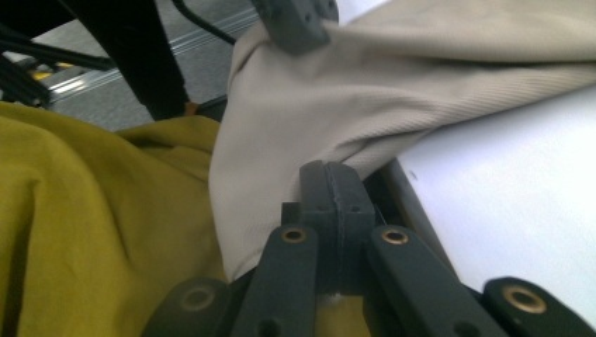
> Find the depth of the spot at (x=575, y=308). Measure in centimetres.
7.5
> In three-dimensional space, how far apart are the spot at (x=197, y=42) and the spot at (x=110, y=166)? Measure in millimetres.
1188
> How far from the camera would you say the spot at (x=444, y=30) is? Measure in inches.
4.2
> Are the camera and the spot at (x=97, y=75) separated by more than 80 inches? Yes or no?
no
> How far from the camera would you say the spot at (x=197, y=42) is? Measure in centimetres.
123.6
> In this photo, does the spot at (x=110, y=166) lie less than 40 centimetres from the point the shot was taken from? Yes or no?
yes
